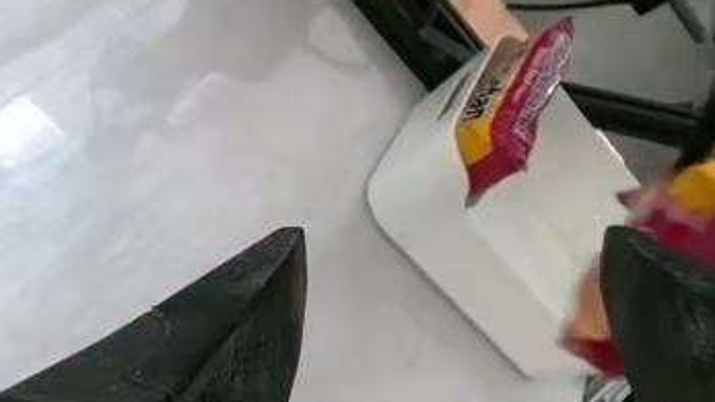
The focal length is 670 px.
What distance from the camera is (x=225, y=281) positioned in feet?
0.280

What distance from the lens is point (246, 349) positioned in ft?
0.252

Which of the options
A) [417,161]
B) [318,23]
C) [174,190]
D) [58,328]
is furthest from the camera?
[318,23]

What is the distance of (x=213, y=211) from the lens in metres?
0.327

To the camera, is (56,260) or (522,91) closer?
(56,260)

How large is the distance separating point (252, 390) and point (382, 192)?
30.6 cm

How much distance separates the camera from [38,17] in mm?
301

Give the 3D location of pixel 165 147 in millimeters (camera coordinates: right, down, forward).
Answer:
(-90, -26, 322)

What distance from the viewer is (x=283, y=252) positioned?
9.4 cm

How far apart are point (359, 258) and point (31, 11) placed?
0.663 ft

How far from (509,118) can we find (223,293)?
0.263m

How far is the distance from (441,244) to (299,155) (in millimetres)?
93

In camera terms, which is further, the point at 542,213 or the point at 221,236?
the point at 542,213

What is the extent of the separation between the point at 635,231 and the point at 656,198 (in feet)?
0.347

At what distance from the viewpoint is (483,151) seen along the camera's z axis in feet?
1.067

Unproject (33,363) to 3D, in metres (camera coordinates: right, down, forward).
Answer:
(-0.119, 0.059, 0.257)

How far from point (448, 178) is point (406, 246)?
0.201 feet

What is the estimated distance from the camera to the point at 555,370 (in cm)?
41.3

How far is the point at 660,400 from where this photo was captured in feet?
0.291

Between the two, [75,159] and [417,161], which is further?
[417,161]

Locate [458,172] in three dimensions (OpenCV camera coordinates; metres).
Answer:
(0.052, -0.015, 0.337)

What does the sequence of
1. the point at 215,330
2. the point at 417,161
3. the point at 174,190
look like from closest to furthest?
the point at 215,330, the point at 174,190, the point at 417,161

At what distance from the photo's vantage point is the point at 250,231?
0.336m
